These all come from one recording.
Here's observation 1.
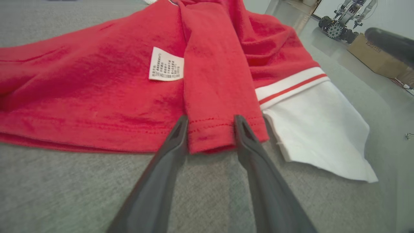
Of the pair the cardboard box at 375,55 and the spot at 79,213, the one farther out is the cardboard box at 375,55.
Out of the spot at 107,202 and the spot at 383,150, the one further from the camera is the spot at 383,150.
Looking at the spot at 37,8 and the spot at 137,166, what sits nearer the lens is the spot at 137,166.
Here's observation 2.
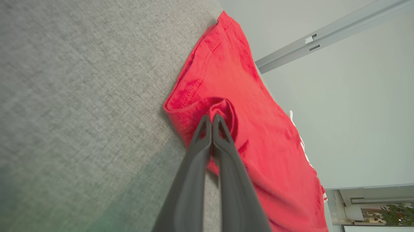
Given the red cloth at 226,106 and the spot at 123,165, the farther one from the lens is the red cloth at 226,106.
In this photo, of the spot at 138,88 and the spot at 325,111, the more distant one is the spot at 325,111.
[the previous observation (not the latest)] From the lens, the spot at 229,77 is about 122 mm away.
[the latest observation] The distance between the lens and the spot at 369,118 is 618 mm.
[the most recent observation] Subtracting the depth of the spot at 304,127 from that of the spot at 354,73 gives -228 mm.
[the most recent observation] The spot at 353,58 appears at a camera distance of 509 mm.
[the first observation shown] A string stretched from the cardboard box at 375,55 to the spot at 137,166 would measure 2749 mm.
